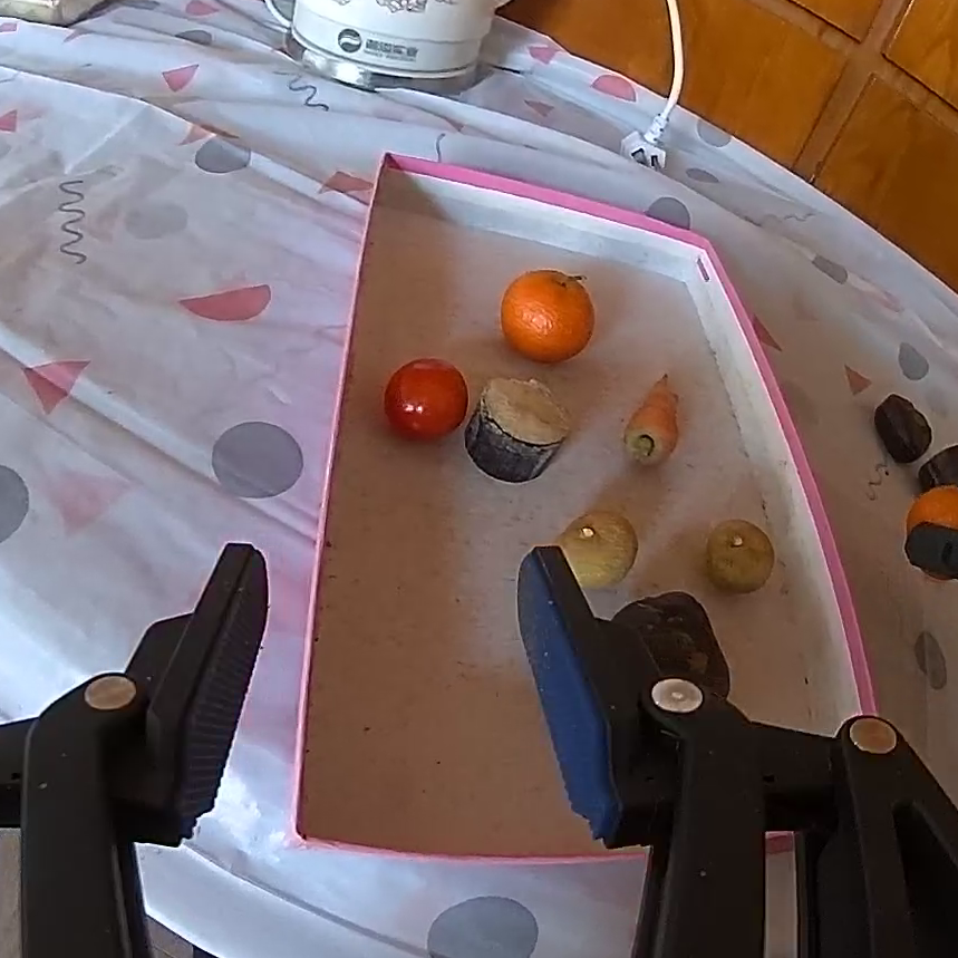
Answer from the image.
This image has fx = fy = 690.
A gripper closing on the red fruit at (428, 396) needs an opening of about 2.9 cm.
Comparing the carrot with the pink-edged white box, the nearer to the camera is the pink-edged white box.
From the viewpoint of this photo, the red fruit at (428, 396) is 23.3 cm away.
